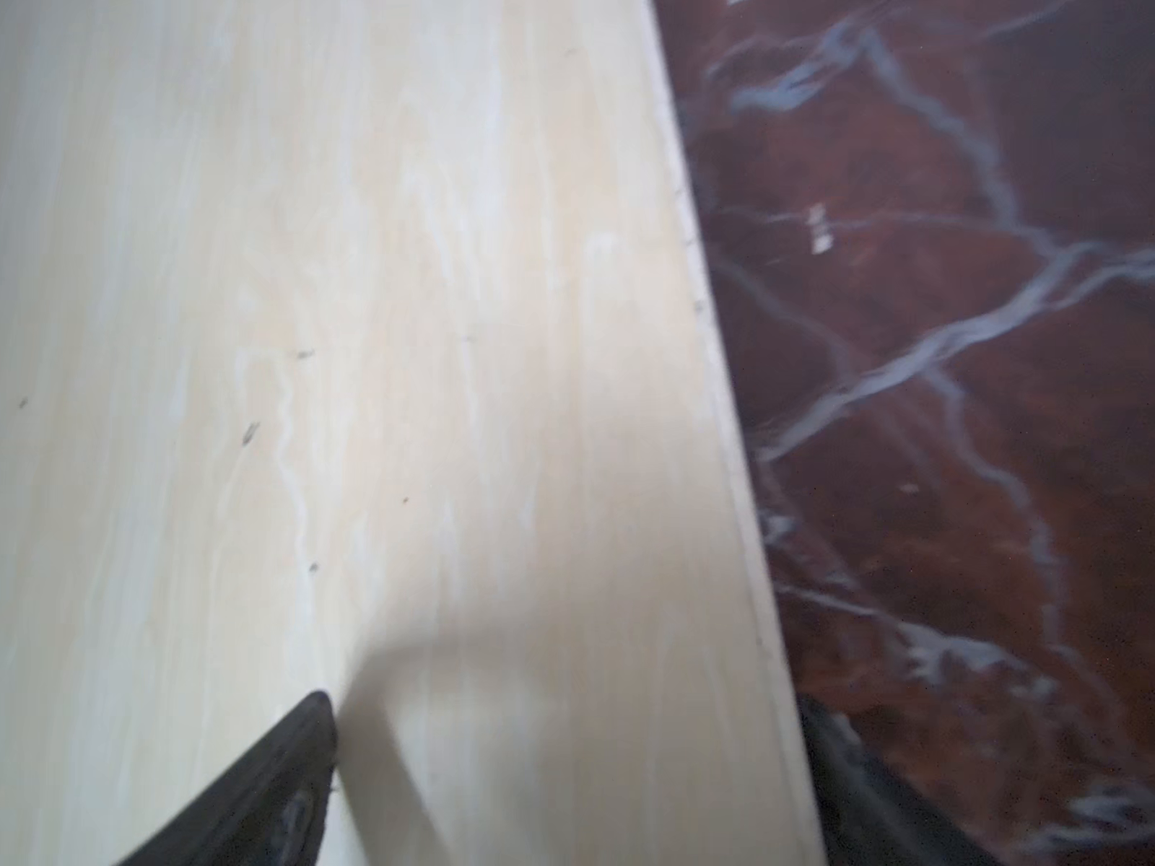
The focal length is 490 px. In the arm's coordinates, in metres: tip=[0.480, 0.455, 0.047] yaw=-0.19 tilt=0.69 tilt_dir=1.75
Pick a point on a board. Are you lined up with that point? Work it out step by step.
Board: pixel (308, 413)
Spot straight below the gripper: (558, 714)
Error right in the image ≈ -0.058 m
Error up in the image ≈ 0.057 m
Image right, in the arm's axes = (cos(yaw), sin(yaw)) = (cos(-0.19), sin(-0.19)) = (0.982, -0.189)
Image up, in the arm's axes = (-sin(yaw), cos(yaw)) = (0.189, 0.982)
Move = error right × image right + error up × image up = -0.058 × (0.982, -0.189) + 0.057 × (0.189, 0.982) = (-0.046, 0.067) m
Target = tip + move = (0.480, 0.455) + (-0.046, 0.067) = (0.434, 0.522) m
Distance to move = √((-0.046)² + 0.067²) = 0.081 m
Lined up (within 0.02 m)? 0.081 ≥ 0.02, so no
